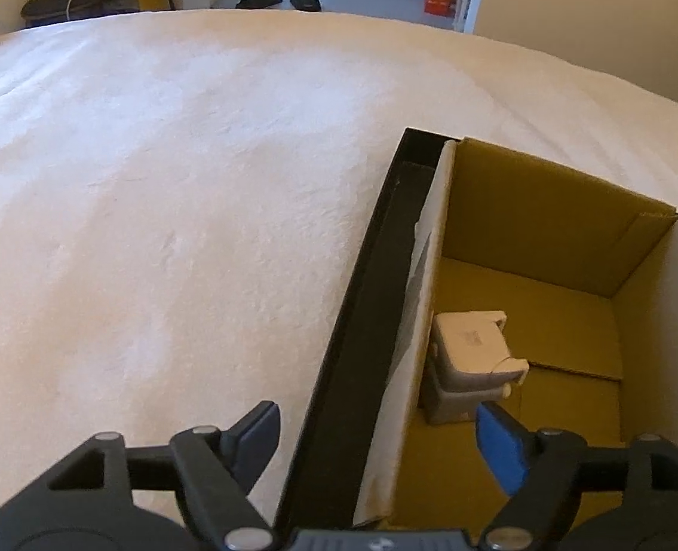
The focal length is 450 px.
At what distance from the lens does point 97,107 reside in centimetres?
44.3

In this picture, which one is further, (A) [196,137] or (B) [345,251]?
(A) [196,137]

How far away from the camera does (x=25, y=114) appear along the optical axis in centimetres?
44.9

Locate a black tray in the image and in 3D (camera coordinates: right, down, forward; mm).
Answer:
[354,323], at (9, 28, 263)

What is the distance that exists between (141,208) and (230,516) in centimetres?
31.5

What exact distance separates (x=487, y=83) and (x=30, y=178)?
0.530 metres

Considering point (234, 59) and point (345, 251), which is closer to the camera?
point (345, 251)

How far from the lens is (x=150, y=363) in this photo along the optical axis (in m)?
0.248

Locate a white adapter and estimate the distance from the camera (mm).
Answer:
(474, 365), 197 mm

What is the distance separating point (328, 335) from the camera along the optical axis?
0.264m

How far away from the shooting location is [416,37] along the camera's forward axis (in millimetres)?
575

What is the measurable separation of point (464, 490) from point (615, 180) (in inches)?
14.56

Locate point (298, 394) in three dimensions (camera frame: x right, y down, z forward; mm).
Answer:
(-23, 65, 240)

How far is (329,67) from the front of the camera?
0.493m

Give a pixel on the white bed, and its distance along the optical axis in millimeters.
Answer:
(145, 192), 343 millimeters

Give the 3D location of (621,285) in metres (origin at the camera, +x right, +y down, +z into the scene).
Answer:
(0.194, 0.004, 0.263)

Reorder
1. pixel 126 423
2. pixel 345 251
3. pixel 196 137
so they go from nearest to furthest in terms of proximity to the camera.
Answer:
pixel 126 423, pixel 345 251, pixel 196 137

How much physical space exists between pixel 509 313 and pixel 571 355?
4.9 cm

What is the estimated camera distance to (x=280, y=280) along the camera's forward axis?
289 millimetres

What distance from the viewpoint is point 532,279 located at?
28.3 cm

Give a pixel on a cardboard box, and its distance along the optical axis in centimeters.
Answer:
(677,335), 18.9 centimeters
